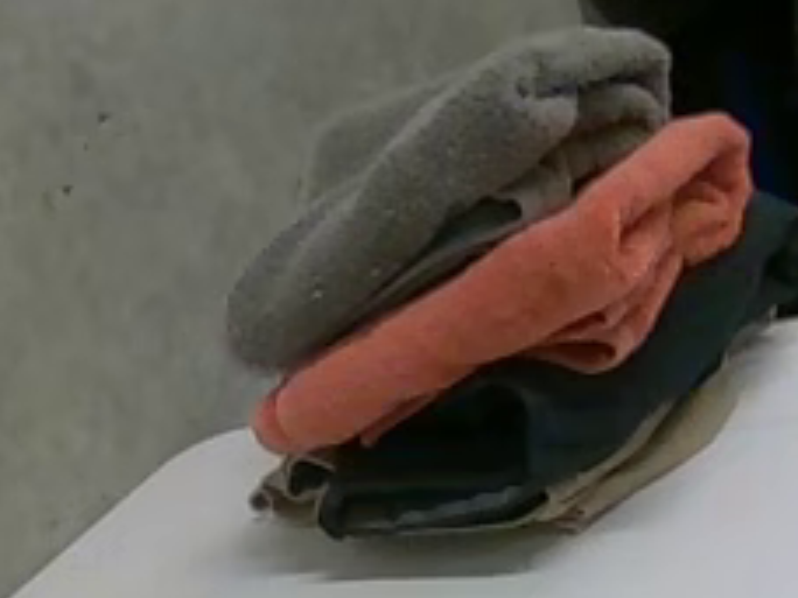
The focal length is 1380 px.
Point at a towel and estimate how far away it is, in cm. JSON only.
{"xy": [572, 292], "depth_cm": 55.7}
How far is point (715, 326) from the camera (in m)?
0.635
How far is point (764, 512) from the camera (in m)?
0.575
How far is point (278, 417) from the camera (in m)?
0.650
